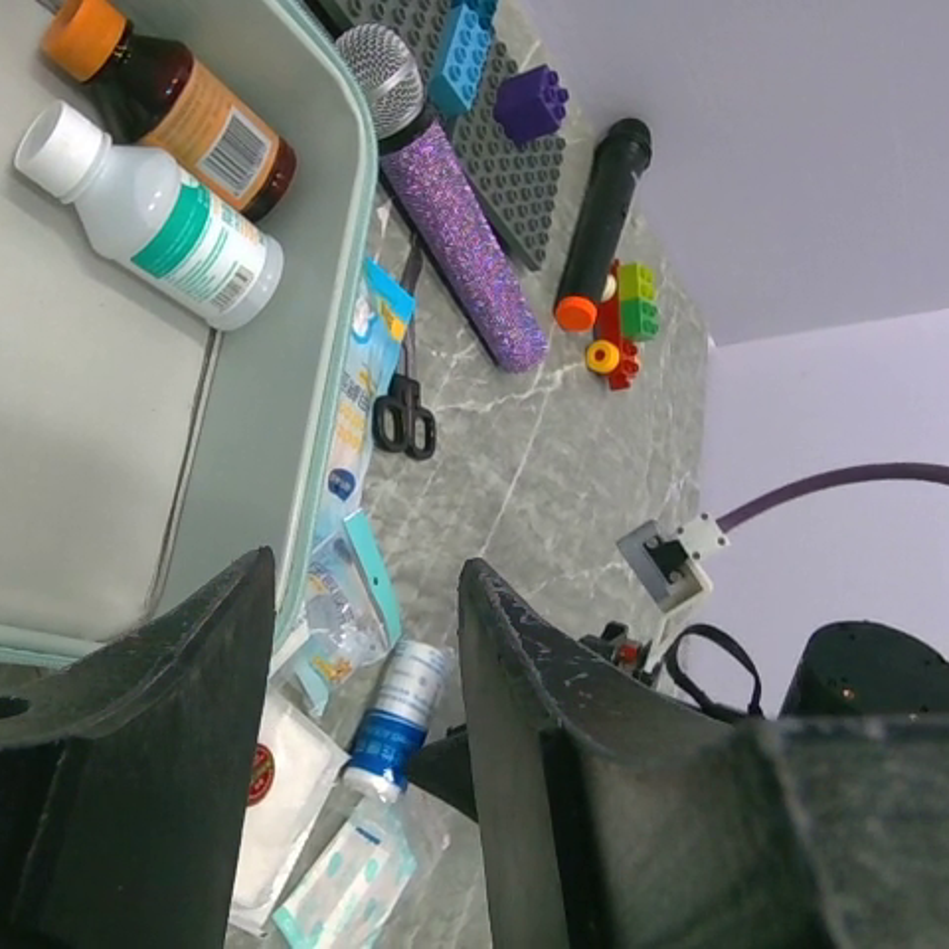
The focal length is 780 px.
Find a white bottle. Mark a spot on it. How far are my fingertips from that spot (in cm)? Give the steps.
Where the fingertips would meet: at (365, 571), depth ≈ 14.9 cm
White bottle: at (151, 218), depth ≈ 28.1 cm
Ahead = object depth - fingertip depth = 28.1 - 14.9 = 13.2 cm
Right of the fingertips ≈ -8.4 cm
Down from the fingertips ≈ -11.3 cm
Distance = √(ahead² + right² + down²) = √(13.2² + (-8.4)² + (-11.3)²) = 19.3 cm
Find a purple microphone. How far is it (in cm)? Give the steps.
Position in the image: (424, 172)
Edge pixels: (408, 214), (469, 185)
Span in the image = √((469 - 408)² + (214 - 185)²) = 68 px
Actual span ≈ 4.1 cm
Depth = focal length · actual span / span in the image = 780 · 4.1 / 68 = 47.0 cm
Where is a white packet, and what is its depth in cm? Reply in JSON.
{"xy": [301, 760], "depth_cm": 36.0}
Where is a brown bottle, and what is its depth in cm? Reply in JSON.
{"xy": [155, 97], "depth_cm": 28.9}
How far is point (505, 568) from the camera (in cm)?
55.2
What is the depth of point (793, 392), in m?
0.935
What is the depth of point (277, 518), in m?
0.285
